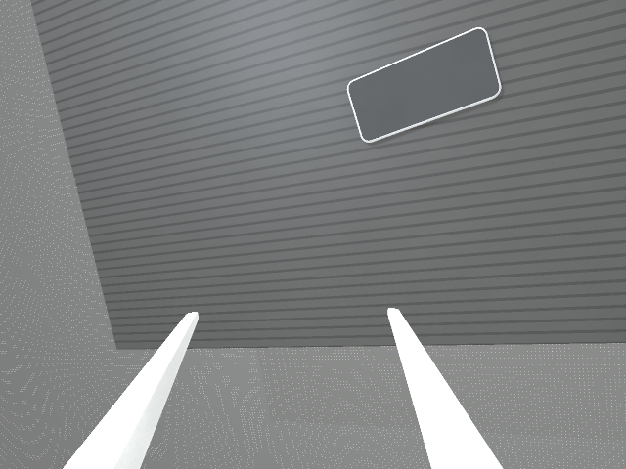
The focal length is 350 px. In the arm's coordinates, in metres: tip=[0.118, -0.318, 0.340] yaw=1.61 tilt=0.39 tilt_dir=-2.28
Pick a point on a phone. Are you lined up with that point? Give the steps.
Phone: at (425, 86)
Going straight down, the gripper lands at: (368, 226)
Offset right in the image: about 0.060 m
Offset up in the image: about 0.152 m
Image right, in the arm's axes = (cos(yaw), sin(yaw)) = (cos(1.61), sin(1.61)) = (-0.039, 0.999)
Image up, in the arm's axes = (-sin(yaw), cos(yaw)) = (-0.999, -0.039)
Move = offset right * image right + offset up * image up = 0.060 * (-0.039, 0.999) + 0.152 * (-0.999, -0.039) = (-0.154, 0.054) m
Target = tip + move = (0.118, -0.318) + (-0.154, 0.054) = (-0.036, -0.264) m
Length of the move = sqrt((-0.154)^2 + 0.054^2) = 0.163 m
Lined up (within 0.02 m)? 0.163 >= 0.02, so no
